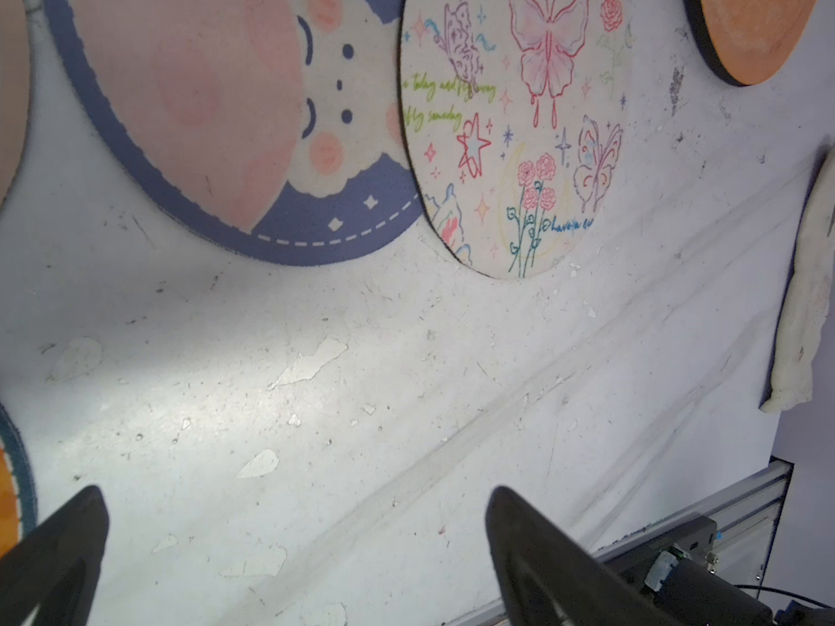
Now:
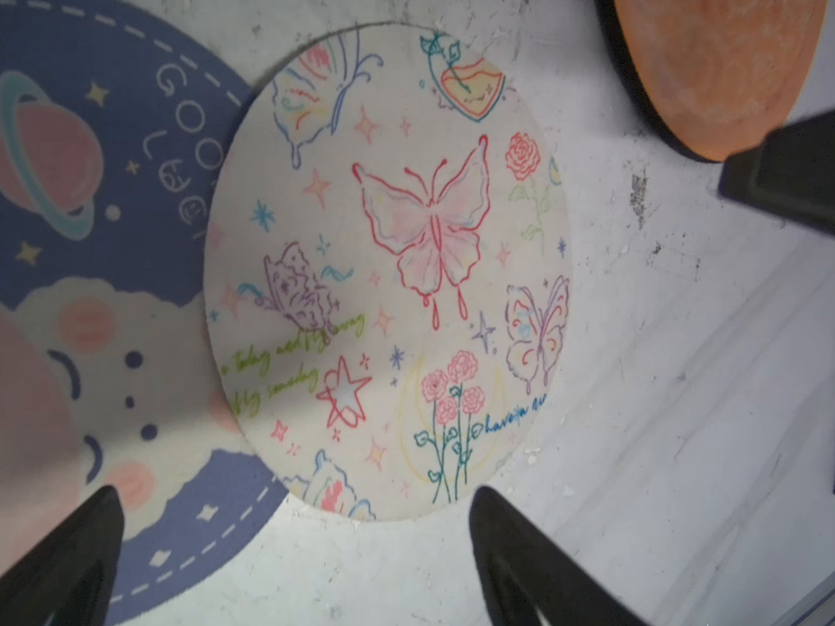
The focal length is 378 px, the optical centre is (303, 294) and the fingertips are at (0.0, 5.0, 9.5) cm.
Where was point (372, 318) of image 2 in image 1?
[499, 94]
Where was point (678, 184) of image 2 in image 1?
[702, 91]
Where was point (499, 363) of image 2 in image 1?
[568, 177]
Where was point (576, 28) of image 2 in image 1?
out of view
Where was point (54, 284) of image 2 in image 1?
out of view
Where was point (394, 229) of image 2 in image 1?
[523, 28]
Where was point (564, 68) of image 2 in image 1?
out of view
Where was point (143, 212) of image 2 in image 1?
out of view
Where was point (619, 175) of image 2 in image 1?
[666, 64]
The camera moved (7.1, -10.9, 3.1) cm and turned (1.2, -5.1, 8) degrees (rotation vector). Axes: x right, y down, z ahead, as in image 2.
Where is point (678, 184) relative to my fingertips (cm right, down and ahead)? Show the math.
Match in image 1: (702, 91)
Lens distortion: small
Without the rotation = (702, 91) rotated by (-1.2, 5.1, -8) degrees = (738, 20)
Disparity in y = 20 - 184 = -164 px
Pixels from centre = 20 - 294 = -274 px
Depth = (focal length * move down - pixels from centre * move ahead) / disparity = (378 * (-10.9) - (-274) * 3.1) / (-164) = (-4120.2 - (-849.4)) / (-164) = -3270.8 / (-164) = 19.9 cm
Right of the camera ~ 19.8 cm
Down from the camera ~ -5.4 cm
Offset = (right, down, depth) - fingertips = (19.8, -5.4, 19.9) - (0.0, 5.0, 9.5) = (19.8, -10.4, 10.4) cm
Between the fingers? no
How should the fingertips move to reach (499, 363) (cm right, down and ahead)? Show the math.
Match in image 1: (568, 177)
Lens distortion: small
Without the rotation = (568, 177) rotated by (-1.2, 5.1, -8) degrees = (599, 138)
Disparity in y = 138 - 363 = -225 px
Pixels from centre = 138 - 294 = -156 px
Depth = (focal length * move down - pixels from centre * move ahead) / disparity = (378 * (-10.9) - (-156) * 3.1) / (-225) = (-4120.2 - (-483.6)) / (-225) = -3636.6 / (-225) = 16.2 cm
Right of the camera ~ 8.4 cm
Down from the camera ~ 2.8 cm
Offset = (right, down, depth) - fingertips = (8.4, 2.8, 16.2) - (0.0, 5.0, 9.5) = (8.4, -2.2, 6.7) cm
Between the fingers? no
